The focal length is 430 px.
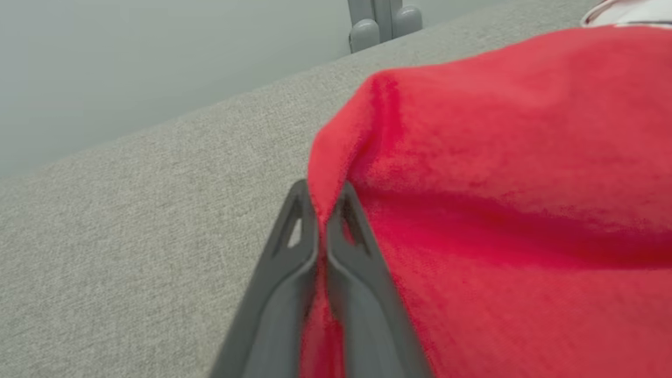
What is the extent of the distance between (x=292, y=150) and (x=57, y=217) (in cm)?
13.5

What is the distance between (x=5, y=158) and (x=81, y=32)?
20.7 centimetres

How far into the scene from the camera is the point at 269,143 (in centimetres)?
23.0

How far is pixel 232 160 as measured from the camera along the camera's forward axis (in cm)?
22.7

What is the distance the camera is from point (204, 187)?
0.707ft

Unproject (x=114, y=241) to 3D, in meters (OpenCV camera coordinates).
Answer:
(-0.107, 0.026, 0.201)

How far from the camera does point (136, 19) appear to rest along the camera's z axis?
46.7cm

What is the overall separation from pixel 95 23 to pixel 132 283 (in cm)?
40.1

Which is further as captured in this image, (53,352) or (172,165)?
(172,165)

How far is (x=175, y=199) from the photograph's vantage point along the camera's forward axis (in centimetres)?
21.3

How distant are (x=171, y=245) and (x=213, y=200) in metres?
0.029

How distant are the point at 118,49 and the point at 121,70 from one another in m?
0.027

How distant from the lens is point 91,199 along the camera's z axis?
229 millimetres

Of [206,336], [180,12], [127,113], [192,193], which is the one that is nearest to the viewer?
[206,336]

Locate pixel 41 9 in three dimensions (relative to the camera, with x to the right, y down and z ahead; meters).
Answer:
(-0.317, -0.194, 0.425)

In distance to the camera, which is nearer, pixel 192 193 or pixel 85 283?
pixel 85 283

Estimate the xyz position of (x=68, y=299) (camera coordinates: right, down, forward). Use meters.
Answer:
(-0.118, 0.049, 0.182)

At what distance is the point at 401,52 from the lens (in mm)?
283

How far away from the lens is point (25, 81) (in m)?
0.468

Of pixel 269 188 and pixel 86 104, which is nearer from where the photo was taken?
pixel 269 188

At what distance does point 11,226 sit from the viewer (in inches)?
8.98

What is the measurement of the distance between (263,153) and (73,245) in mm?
106

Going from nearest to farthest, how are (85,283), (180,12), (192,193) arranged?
1. (85,283)
2. (192,193)
3. (180,12)
